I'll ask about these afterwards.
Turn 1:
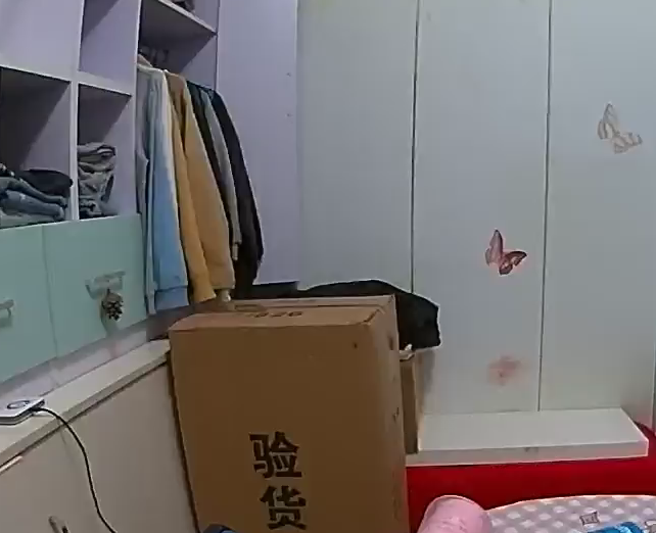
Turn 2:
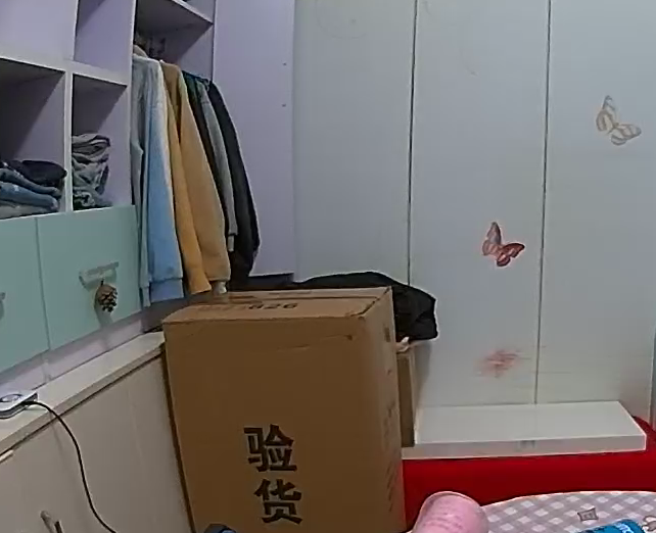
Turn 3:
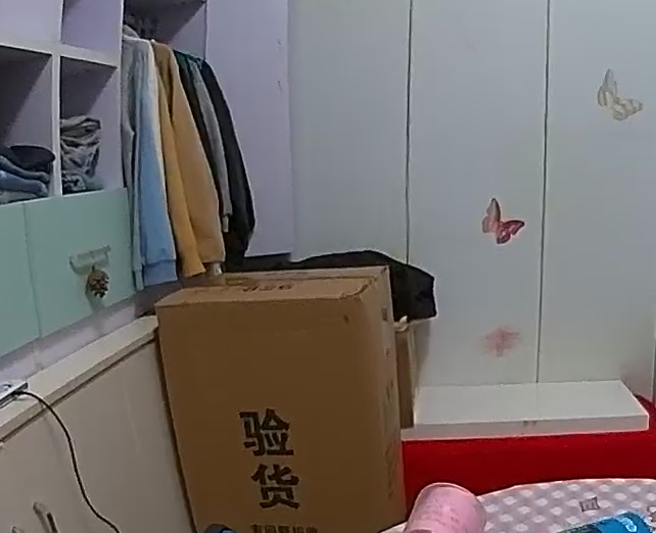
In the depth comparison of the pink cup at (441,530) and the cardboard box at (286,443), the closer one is the pink cup.
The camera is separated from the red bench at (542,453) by 4.8 ft.
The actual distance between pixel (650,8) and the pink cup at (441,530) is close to 5.7 ft.
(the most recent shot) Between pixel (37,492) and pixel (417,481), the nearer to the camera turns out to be pixel (37,492).
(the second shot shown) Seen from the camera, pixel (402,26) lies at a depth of 5.9 ft.
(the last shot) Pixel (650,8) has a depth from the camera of 5.2 ft.
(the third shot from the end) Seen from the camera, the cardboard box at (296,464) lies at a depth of 4.1 ft.
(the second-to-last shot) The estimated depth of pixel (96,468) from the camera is 3.3 ft.
